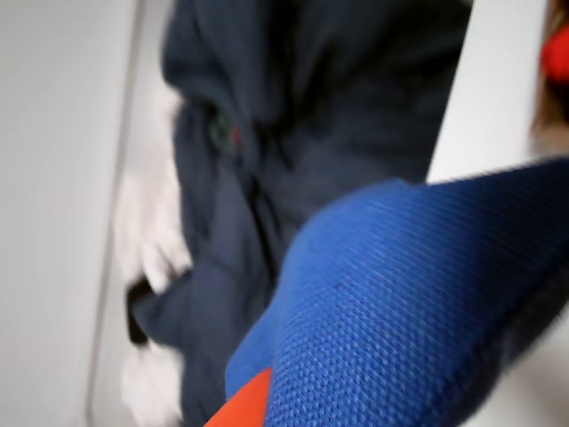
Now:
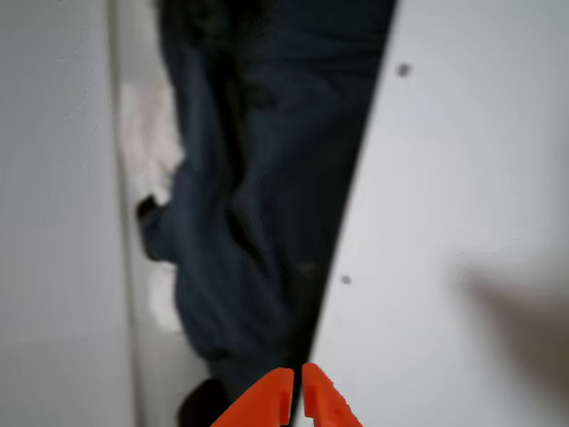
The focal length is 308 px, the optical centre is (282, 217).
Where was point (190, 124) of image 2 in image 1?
[227, 222]
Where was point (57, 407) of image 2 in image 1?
out of view
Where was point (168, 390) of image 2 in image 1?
out of view
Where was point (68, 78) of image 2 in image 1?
[75, 167]
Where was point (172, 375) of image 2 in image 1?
out of view
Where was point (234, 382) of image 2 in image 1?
out of view
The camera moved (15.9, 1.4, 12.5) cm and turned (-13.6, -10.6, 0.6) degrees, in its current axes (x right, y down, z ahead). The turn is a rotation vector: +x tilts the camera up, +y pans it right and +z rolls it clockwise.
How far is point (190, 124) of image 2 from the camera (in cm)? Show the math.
Match in image 1: (227, 222)
Lens distortion: small
With the camera's turn undone = (227, 222) rotated by (13.6, 10.6, -0.6) degrees = (284, 148)
Parallax in x = 284 - 190 = 94 px
Pixels from centre = 284 - 282 = 2 px
Depth = (focal length * move right - pixels from centre * move ahead) / parallax = (308 * 15.9 - 2 * 12.5) / 94 = (4897.2 - 25) / 94 = 4872.2 / 94 = 51.8 cm
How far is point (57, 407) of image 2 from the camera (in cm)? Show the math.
Match in image 1: out of view, so can't triangulate
Estimated depth ~ 99.4 cm
